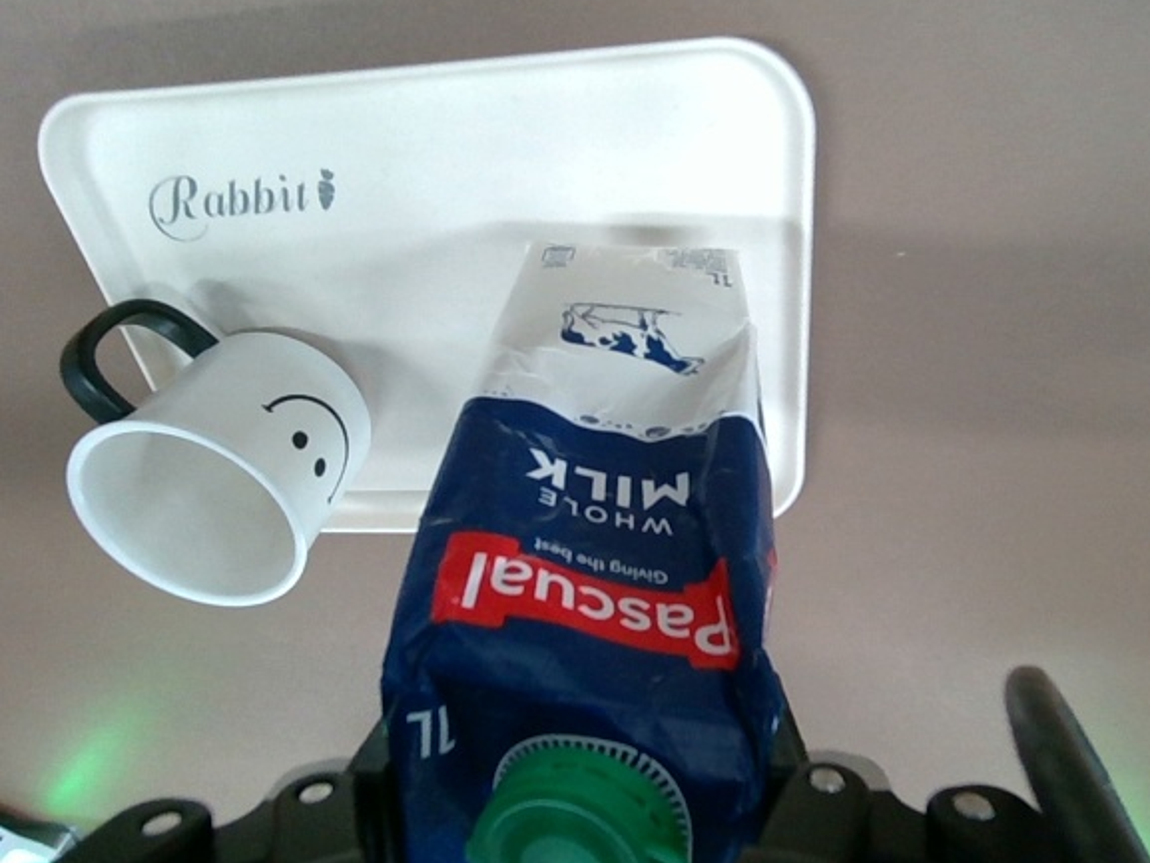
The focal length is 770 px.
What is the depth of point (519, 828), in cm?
11.0
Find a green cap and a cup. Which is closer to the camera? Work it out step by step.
Green cap: pixel (573, 824), depth: about 10.8 cm
Cup: pixel (210, 485), depth: about 34.4 cm
Depths: 10.8 < 34.4
Closer: green cap
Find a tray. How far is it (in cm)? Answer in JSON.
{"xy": [355, 212], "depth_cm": 31.7}
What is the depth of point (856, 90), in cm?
27.9
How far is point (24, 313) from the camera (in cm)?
36.5
